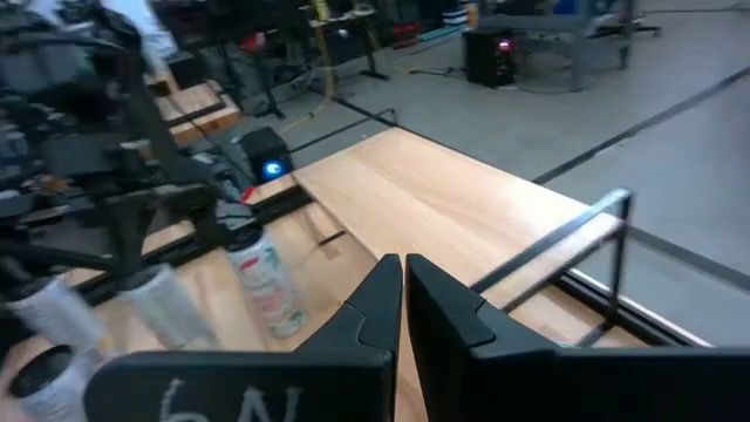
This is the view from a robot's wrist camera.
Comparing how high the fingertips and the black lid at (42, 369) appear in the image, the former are higher.
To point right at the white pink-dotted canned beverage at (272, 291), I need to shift 12.3 cm to the left and 18.1 cm down.
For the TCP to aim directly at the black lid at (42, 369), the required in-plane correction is 30.5 cm to the left and 19.7 cm down.
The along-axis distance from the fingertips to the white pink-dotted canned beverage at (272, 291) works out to 27.1 cm.
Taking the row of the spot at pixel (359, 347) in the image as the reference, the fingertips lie above it.
